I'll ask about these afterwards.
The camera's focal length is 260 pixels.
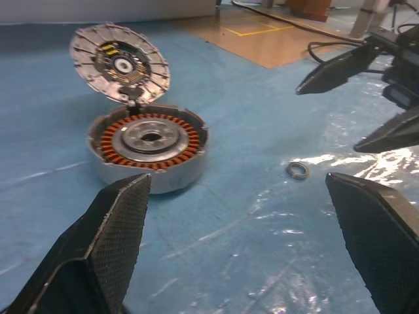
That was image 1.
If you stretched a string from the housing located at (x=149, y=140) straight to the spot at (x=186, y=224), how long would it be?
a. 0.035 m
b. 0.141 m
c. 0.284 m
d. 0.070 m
d.
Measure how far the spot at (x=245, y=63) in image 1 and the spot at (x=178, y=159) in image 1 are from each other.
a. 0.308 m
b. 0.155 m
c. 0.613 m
a.
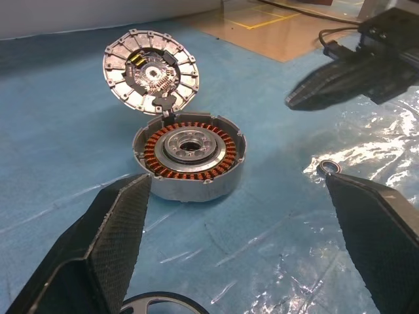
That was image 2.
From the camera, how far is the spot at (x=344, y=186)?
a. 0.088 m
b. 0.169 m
a.
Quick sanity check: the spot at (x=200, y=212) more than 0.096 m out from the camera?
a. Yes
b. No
a.
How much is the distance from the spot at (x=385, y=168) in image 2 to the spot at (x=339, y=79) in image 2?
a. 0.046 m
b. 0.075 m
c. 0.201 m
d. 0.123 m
d.
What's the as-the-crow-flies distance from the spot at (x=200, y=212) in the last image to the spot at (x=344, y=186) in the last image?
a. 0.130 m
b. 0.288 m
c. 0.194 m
a.
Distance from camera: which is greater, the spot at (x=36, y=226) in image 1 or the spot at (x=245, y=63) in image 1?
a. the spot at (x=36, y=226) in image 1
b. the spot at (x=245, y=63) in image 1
b.
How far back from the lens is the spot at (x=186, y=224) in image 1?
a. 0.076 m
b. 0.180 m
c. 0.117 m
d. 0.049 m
b.
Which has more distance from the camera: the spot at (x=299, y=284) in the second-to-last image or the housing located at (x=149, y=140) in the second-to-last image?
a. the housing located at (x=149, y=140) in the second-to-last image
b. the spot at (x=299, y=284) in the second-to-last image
a.
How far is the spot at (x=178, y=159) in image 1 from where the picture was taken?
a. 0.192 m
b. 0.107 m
a.
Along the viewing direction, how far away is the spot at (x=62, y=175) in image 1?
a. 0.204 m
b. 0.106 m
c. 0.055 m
a.
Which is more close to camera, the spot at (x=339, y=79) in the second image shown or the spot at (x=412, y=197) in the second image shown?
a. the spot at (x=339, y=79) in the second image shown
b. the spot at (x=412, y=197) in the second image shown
a.
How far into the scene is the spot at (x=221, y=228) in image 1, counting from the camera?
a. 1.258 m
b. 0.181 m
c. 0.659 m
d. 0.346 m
b.
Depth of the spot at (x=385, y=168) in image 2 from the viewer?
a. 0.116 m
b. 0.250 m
b.
